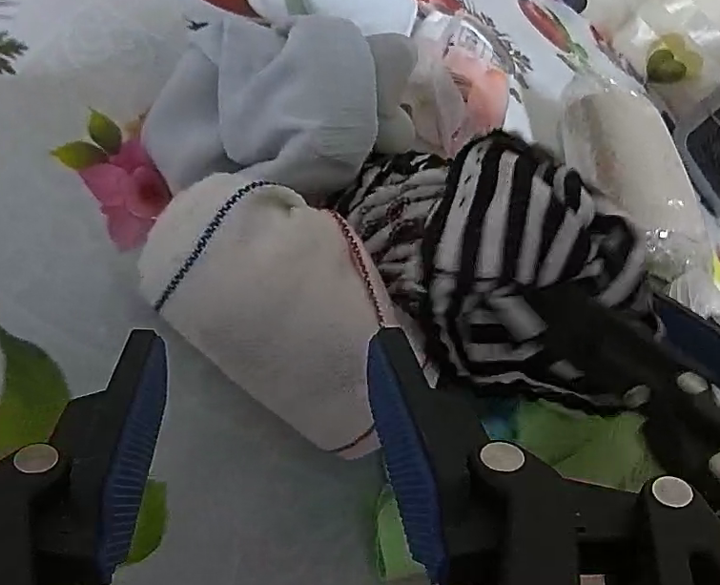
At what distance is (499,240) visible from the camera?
0.449 ft

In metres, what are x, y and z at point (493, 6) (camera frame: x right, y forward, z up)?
(0.114, 0.423, 0.222)

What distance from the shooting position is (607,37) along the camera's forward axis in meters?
0.59

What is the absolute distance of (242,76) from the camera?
6.46 inches

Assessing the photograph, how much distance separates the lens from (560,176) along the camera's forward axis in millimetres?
143

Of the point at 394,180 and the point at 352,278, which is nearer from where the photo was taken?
the point at 352,278

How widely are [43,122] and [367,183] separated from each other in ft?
0.34

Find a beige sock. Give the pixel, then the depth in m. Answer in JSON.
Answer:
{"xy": [273, 300], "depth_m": 0.132}

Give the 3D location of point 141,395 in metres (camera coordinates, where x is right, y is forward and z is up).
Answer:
(-0.037, 0.097, -0.019)

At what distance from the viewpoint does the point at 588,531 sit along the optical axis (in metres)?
0.08

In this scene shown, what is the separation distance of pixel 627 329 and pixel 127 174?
0.15 m

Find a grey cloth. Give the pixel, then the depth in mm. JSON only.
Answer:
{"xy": [293, 98], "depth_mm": 164}

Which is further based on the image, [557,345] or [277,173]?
[277,173]

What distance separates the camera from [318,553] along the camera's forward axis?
0.15m

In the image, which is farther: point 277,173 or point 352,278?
point 277,173

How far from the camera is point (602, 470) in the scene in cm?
15.9

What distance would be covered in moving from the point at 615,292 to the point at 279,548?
108mm

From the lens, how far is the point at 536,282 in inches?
5.29

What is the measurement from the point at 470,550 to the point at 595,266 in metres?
0.08
